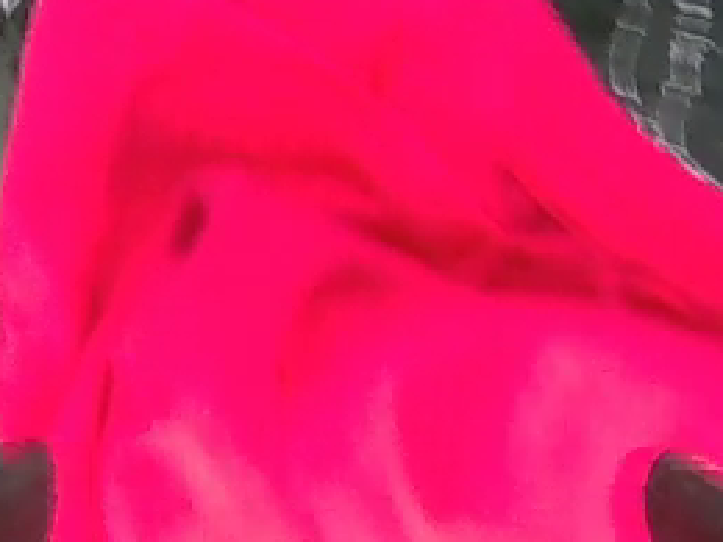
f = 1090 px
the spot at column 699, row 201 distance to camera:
0.262 m
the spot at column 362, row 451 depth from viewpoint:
0.231 m
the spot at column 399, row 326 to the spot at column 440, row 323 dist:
0.009 m
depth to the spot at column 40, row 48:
0.216 m
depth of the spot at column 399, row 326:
0.237 m
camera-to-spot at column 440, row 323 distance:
0.239 m
